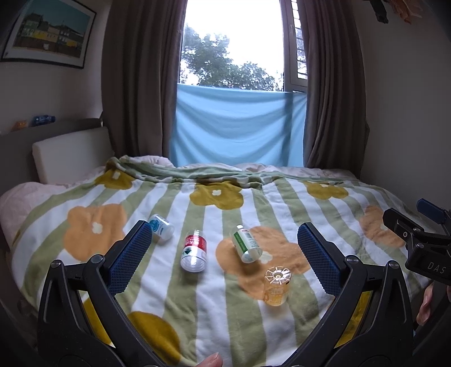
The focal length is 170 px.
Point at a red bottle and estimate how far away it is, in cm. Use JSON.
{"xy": [194, 250], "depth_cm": 40.0}
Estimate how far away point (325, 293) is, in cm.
29.3
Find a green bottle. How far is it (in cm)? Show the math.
Position in the image: (246, 244)
Opposite edges: (236, 250), (254, 238)
Size in the image = √((254 - 236)² + (250 - 238)²) = 22 px
Actual size ≈ 5.8 cm
Depth = focal length × actual size / size in the image = 170 × 5.8 / 22 = 44.8 cm
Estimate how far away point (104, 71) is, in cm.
92.0
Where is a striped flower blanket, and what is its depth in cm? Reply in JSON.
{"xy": [157, 284], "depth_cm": 33.3}
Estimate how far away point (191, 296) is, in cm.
31.4
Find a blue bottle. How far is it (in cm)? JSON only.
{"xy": [161, 227], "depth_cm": 49.9}
